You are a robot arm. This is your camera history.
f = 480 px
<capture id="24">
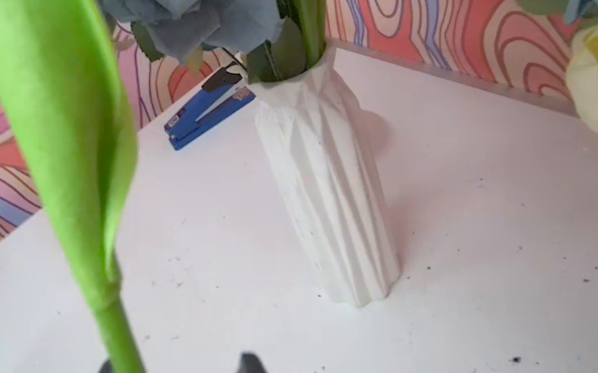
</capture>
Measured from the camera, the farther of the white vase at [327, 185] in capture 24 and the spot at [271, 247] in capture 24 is the spot at [271, 247] in capture 24.
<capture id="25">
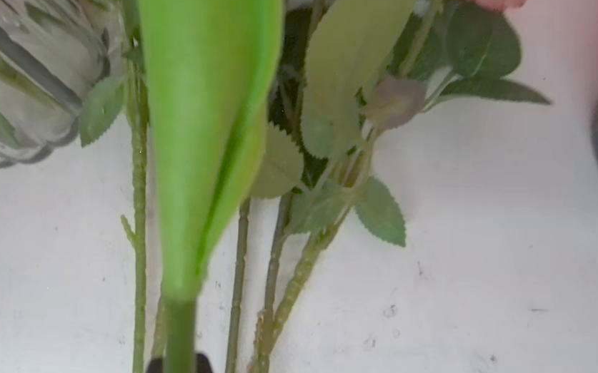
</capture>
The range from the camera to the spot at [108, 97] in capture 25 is 0.211 m.
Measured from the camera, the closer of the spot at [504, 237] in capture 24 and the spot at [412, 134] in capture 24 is the spot at [504, 237] in capture 24.
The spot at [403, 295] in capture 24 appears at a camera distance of 0.489 m.
